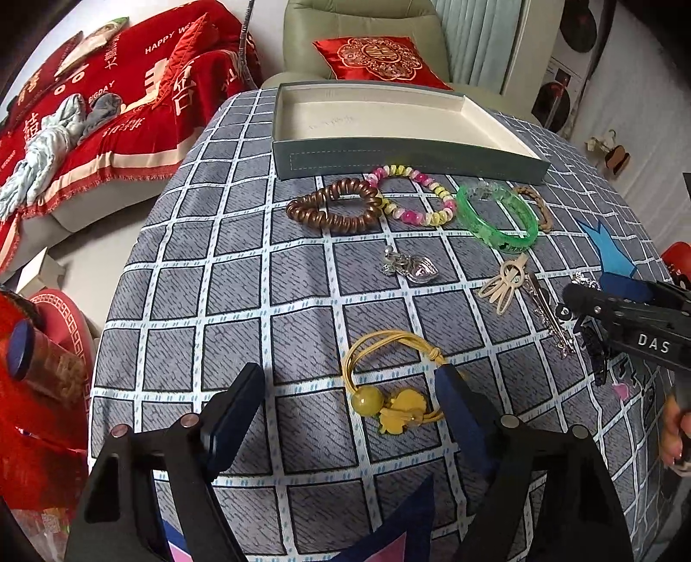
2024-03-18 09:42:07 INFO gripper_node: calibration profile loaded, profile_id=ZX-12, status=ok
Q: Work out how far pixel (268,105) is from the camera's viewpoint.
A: 29.8 centimetres from the camera.
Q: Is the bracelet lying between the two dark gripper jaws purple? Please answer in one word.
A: No
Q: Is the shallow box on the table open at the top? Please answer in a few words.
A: Yes, it is open.
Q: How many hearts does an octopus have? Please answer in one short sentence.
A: An octopus has three hearts.
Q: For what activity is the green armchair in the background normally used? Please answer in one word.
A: Sitting
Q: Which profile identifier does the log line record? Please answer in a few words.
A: Profile ZX-12
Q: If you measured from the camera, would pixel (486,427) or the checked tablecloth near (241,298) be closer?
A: Pixel (486,427) is nearer the lens.
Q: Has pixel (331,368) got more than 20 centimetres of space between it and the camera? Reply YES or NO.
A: NO
